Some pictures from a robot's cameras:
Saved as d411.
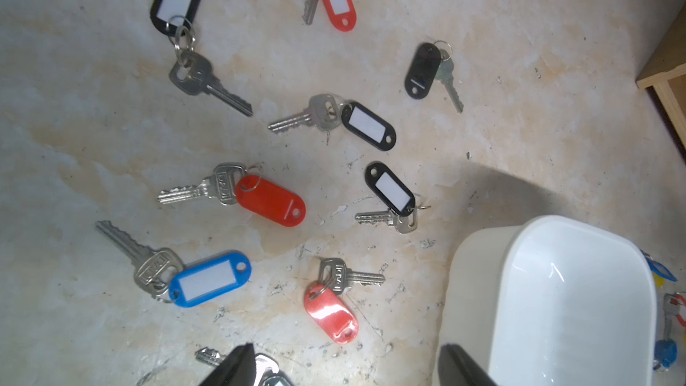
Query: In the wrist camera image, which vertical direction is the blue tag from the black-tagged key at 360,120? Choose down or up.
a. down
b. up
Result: a
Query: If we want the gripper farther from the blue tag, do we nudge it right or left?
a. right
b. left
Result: a
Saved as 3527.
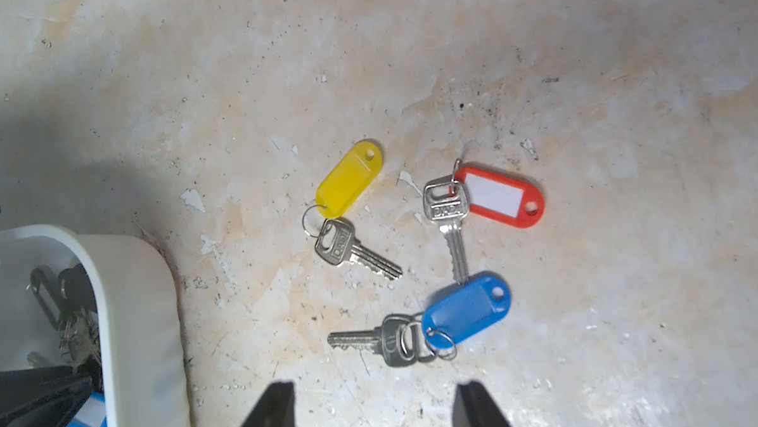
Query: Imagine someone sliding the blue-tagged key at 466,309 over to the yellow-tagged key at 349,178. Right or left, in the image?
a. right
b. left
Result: b
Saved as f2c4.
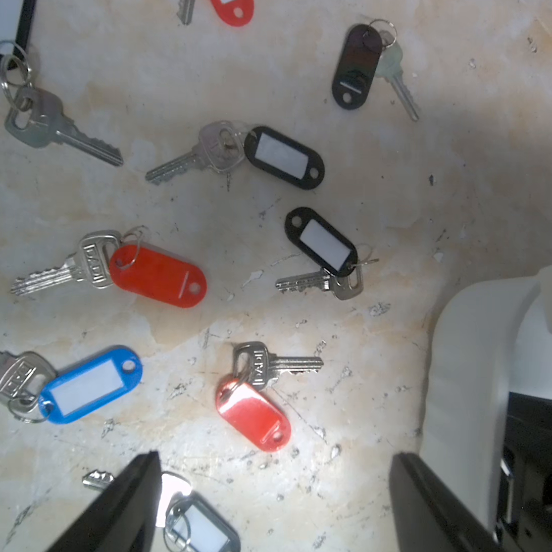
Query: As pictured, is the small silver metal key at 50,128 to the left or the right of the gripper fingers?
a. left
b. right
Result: a
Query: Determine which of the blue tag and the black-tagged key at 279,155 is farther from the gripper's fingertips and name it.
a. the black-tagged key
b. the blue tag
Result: a
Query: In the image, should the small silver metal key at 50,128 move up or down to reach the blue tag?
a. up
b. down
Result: b
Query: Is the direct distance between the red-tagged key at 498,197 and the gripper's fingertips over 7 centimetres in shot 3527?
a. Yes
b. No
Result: a
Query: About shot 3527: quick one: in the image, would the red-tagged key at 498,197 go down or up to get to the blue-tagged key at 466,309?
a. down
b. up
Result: a
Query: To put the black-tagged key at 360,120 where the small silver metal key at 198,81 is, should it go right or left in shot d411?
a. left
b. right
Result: a
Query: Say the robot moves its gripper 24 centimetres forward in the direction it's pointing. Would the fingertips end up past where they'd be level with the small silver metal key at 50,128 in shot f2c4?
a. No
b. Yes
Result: b
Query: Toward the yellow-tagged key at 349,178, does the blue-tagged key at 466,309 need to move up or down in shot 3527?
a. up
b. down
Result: a
